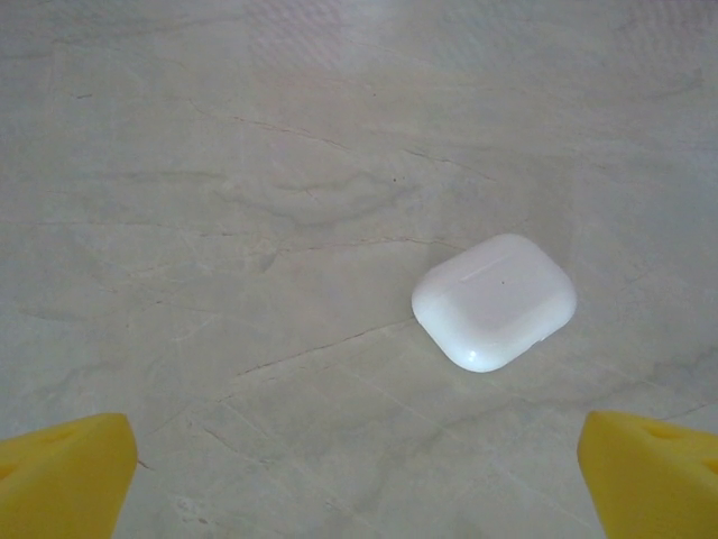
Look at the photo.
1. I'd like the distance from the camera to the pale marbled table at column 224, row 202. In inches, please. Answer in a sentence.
Looking through the camera, the pale marbled table at column 224, row 202 is about 8.4 inches away.
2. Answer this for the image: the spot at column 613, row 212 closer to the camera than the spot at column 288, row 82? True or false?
True.
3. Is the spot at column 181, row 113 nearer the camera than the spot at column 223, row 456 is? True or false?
False.
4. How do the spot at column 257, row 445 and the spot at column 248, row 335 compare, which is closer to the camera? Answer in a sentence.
Between the spot at column 257, row 445 and the spot at column 248, row 335, the one closer to the camera is the spot at column 257, row 445.
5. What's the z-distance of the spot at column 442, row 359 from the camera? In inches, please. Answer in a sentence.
From the look of it, the spot at column 442, row 359 is 6.5 inches from the camera.
